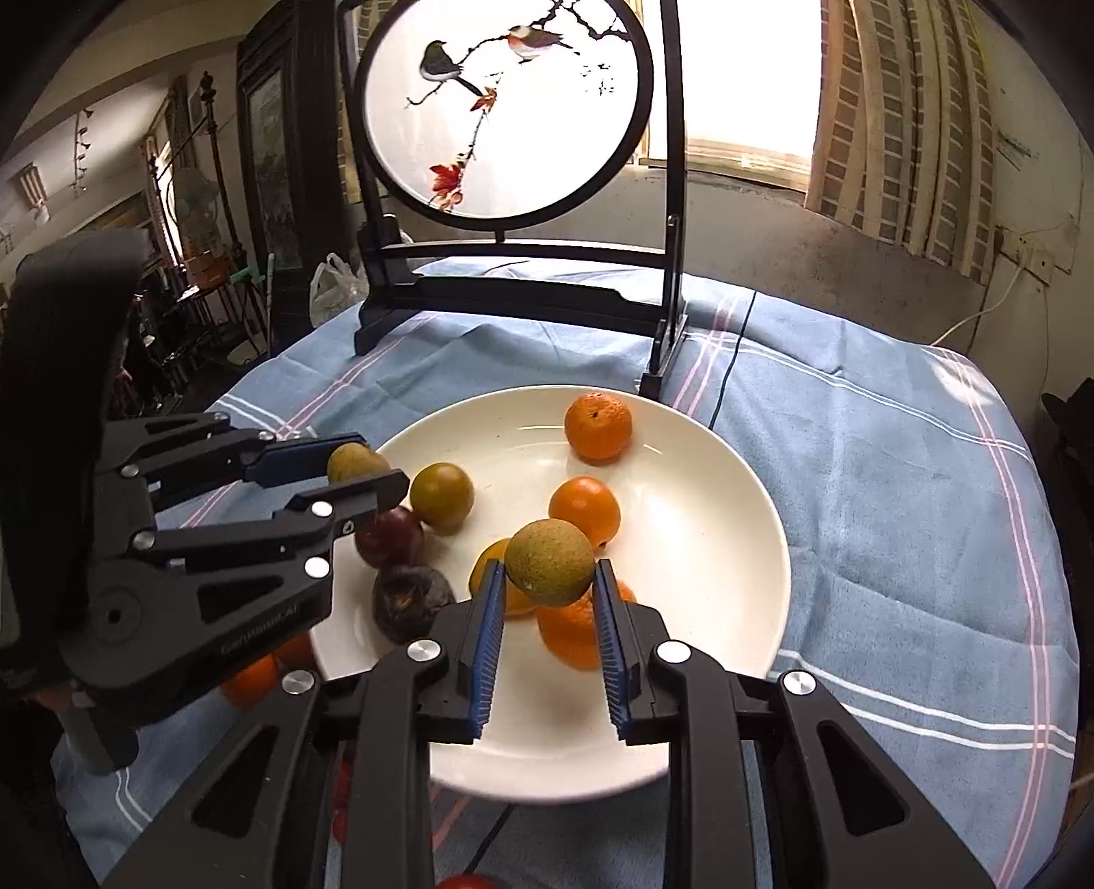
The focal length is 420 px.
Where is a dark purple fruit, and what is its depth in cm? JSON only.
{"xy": [393, 538], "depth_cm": 20.5}
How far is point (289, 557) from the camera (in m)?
0.106
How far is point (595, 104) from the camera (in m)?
0.248
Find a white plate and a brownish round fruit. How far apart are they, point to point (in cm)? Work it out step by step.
White plate: pixel (701, 544), depth ≈ 22.4 cm
Brownish round fruit: pixel (442, 492), depth ≈ 22.8 cm
Gap in the image plane ≈ 14.7 cm
Depth gap = 22.8 - 22.4 = 0.4 cm
Straight-line distance = √(gap in the image plane² + depth gap²) = √(14.7² + 0.4²) = 14.7 cm
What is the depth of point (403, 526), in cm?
20.9
